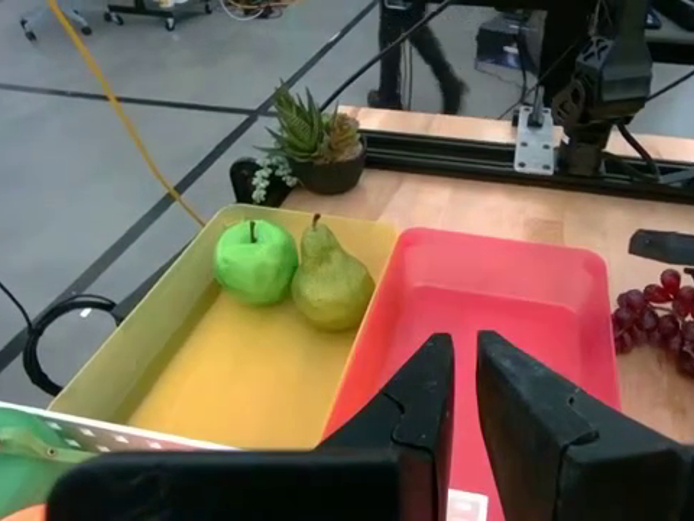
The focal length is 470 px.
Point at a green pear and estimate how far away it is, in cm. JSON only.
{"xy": [330, 284], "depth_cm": 40.1}
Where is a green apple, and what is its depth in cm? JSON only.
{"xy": [256, 261], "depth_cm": 41.4}
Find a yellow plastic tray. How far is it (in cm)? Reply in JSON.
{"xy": [226, 361], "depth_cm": 40.8}
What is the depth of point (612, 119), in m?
0.533
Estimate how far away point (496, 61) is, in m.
3.101
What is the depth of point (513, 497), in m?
0.079
